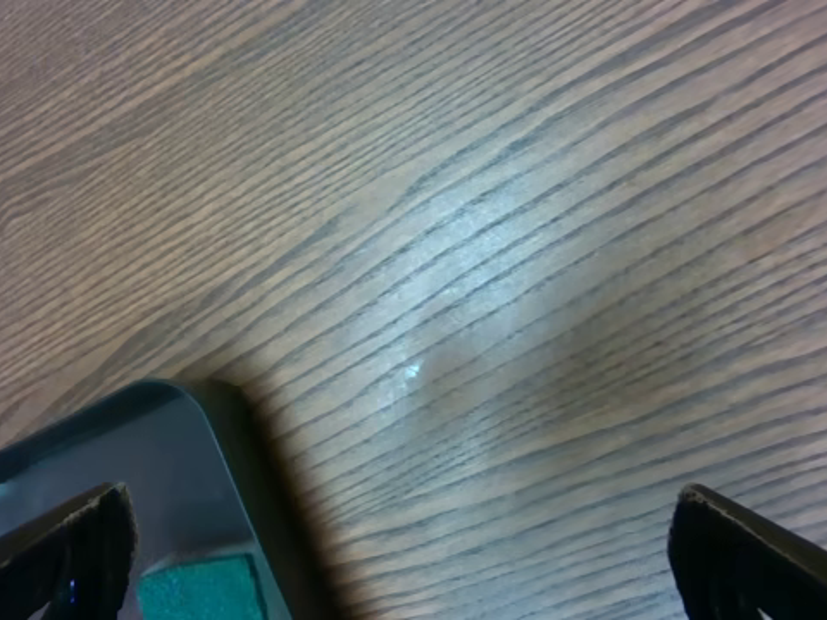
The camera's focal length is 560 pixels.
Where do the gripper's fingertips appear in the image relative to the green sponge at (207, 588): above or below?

above

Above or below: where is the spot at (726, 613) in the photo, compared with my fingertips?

below

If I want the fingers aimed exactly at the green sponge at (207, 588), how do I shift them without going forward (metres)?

left 0.085 meters, down 0.143 meters

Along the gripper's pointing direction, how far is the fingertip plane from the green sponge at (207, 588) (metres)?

0.099 meters

